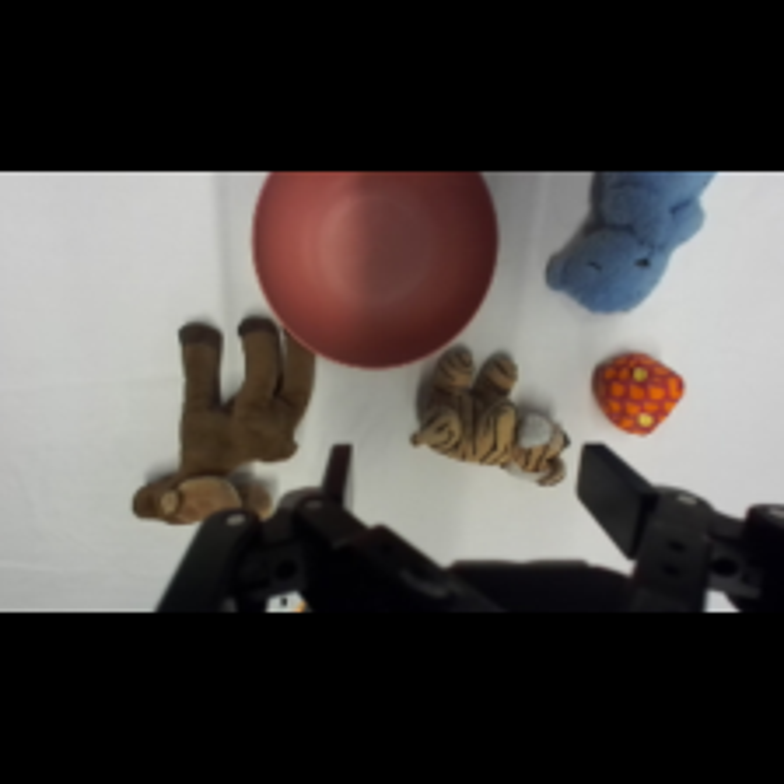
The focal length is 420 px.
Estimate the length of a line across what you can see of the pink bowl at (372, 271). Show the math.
Real span ≈ 17.6 cm
Opposite edges: (257, 269), (491, 269)
Apparent span = 491 − 257 = 234 px
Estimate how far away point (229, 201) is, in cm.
34.9
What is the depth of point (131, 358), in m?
0.394
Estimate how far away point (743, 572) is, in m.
0.102
